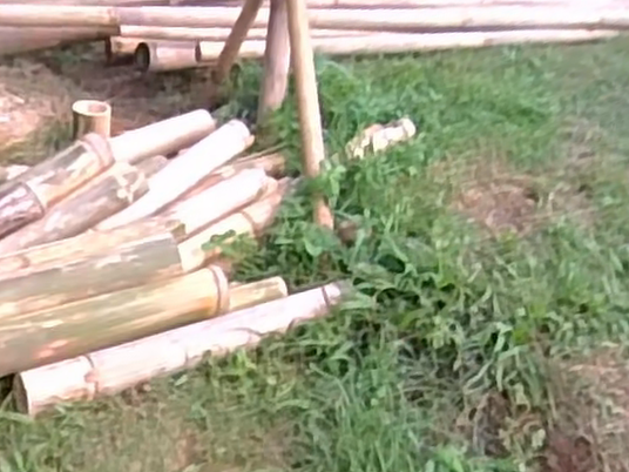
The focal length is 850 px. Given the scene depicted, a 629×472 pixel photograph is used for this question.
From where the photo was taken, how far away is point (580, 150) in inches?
77.28

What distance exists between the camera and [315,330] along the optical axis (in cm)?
133.5

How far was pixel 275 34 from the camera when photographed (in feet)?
6.054

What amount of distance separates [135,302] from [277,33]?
2.714 feet

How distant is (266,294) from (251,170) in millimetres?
279

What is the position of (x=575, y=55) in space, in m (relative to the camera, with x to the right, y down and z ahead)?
(0.817, -0.564, 2.625)

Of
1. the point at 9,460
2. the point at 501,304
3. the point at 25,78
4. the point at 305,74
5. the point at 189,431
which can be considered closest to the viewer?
the point at 9,460

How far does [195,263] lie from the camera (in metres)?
1.447

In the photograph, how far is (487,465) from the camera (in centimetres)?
111.5

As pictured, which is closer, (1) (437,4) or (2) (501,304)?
(2) (501,304)

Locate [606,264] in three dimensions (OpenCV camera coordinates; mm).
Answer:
(505, 50, 1453)

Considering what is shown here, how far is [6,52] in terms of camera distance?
2339 mm

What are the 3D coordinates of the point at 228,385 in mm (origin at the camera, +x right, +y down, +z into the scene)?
(-127, 220, 1252)

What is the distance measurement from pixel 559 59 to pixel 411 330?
61.51 inches

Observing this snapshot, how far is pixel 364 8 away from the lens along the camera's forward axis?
8.769 ft

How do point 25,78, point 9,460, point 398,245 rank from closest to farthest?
point 9,460, point 398,245, point 25,78

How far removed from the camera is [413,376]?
1229 millimetres

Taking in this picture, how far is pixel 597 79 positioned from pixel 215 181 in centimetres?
140.9

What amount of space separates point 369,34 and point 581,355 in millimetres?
1436

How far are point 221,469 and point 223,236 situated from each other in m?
0.460

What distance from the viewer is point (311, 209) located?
62.23 inches

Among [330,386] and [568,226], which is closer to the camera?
[330,386]

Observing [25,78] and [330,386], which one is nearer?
[330,386]
